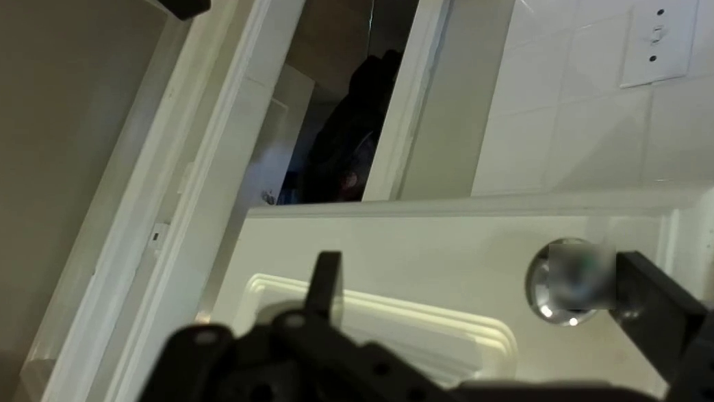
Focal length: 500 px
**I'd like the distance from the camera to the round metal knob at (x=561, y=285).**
0.170 m

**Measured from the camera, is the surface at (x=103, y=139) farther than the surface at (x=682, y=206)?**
yes

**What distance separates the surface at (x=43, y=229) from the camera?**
2.639 m

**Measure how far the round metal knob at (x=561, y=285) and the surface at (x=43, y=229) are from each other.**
2.974 m

